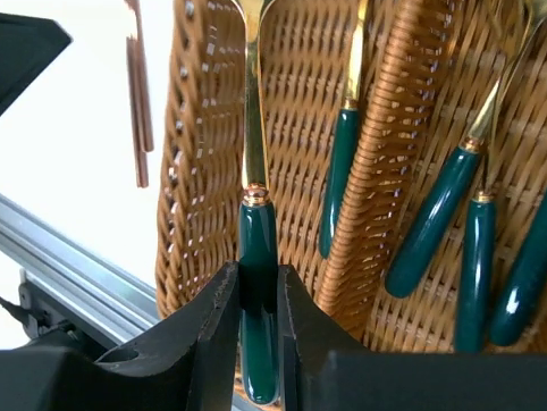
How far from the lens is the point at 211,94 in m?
0.223

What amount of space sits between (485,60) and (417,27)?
0.050 metres

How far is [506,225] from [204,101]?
0.151m

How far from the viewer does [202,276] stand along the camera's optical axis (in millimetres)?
271

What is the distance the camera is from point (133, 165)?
0.335 meters

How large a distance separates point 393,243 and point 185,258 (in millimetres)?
115

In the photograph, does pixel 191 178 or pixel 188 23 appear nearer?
pixel 188 23

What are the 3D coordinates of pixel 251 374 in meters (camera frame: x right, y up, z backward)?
(-0.007, -0.052, -0.137)

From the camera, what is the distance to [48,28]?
20.0 centimetres

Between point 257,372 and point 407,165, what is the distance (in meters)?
0.117

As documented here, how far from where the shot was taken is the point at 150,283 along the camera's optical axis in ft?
1.185

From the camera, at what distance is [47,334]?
1.435 feet

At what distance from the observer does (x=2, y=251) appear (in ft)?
1.595

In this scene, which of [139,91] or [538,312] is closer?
[538,312]

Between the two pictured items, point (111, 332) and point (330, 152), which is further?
point (111, 332)

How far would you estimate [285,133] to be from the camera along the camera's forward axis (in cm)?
24.5

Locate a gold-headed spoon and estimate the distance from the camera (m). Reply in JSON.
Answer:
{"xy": [257, 253], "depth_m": 0.133}

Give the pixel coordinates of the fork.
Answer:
[342, 174]

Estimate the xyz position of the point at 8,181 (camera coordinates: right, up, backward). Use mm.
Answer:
(-268, 25, -448)
